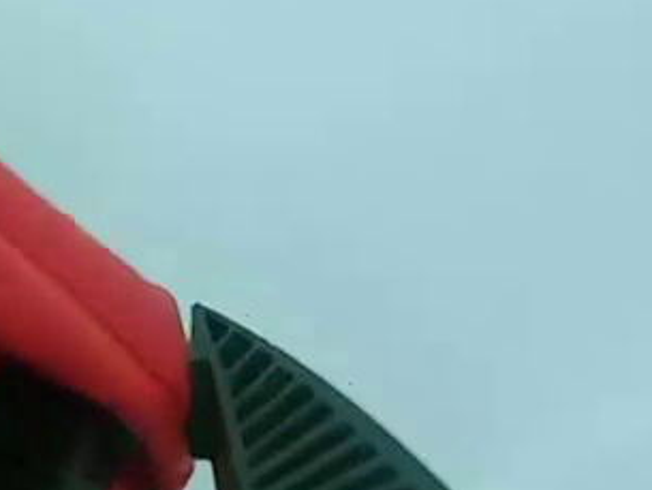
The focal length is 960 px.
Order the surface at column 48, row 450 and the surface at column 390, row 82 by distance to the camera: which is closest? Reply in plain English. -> the surface at column 48, row 450
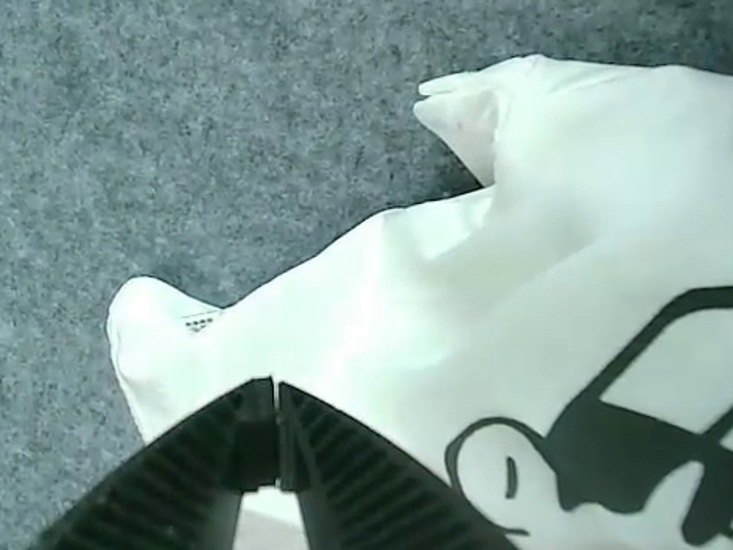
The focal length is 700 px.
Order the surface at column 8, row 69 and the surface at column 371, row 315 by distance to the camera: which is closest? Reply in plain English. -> the surface at column 371, row 315
